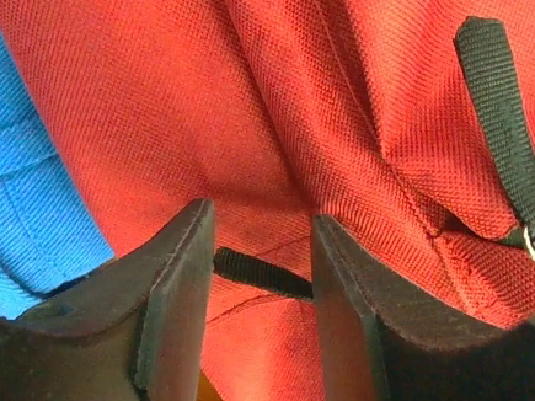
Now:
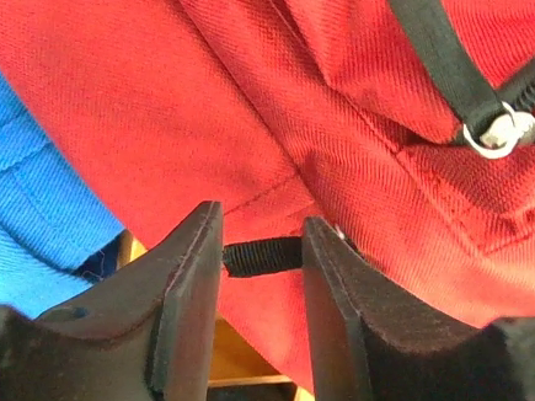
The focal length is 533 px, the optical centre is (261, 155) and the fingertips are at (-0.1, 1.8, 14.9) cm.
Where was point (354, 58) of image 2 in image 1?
[417, 136]
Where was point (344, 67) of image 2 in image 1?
[405, 143]
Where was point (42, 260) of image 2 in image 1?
[17, 281]
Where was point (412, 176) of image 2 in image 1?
[444, 262]
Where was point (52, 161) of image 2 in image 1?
[51, 177]
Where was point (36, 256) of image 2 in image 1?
[11, 276]
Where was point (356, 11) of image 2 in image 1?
[424, 89]
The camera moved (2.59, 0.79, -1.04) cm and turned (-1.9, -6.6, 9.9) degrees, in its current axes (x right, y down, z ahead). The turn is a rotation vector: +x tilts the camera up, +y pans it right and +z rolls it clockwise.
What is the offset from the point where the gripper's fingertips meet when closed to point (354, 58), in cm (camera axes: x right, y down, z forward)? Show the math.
Same point in image 1: (417, 136)
Lens distortion: small
Corrected for the turn = (417, 136) rotated by (1.9, 6.6, -9.9) degrees = (479, 84)
Disparity in x = 479 - 354 = 125 px
Pixels from centre = 479 - 261 = 218 px
Depth = (focal length * move right - pixels from centre * move ahead) / disparity = (533 * 2.59 - 218 * (-1.04)) / 125 = (1380.47 - (-226.72)) / 125 = 1607.19 / 125 = 12.9 cm
Right of the camera = (x - centre x) * depth / focal length = (354 - 261) * 12.9 / 533 = 2.3 cm
Down from the camera = (y - centre y) * depth / focal length = (58 - 155) * 12.9 / 533 = -2.3 cm
From the fingertips = (right, down, depth) - fingertips = (2.3, -2.3, 12.9) - (-0.1, 1.8, 14.9) = (2.4, -4.1, -2.0) cm
Between the fingers? no
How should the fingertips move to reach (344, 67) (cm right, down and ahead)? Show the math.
Same point in image 1: (405, 143)
Lens distortion: small
Corrected for the turn = (405, 143) rotated by (1.9, 6.6, -9.9) degrees = (467, 94)
Disparity in x = 467 - 344 = 123 px
Pixels from centre = 467 - 261 = 206 px
Depth = (focal length * move right - pixels from centre * move ahead) / disparity = (533 * 2.59 - 206 * (-1.04)) / 123 = (1380.47 - (-214.24)) / 123 = 1594.71 / 123 = 13.0 cm
Right of the camera = (x - centre x) * depth / focal length = (344 - 261) * 13.0 / 533 = 2.0 cm
Down from the camera = (y - centre y) * depth / focal length = (67 - 155) * 13.0 / 533 = -2.1 cm
From the fingertips = (right, down, depth) - fingertips = (2.0, -2.1, 13.0) - (-0.1, 1.8, 14.9) = (2.1, -3.9, -1.9) cm
Between the fingers? no
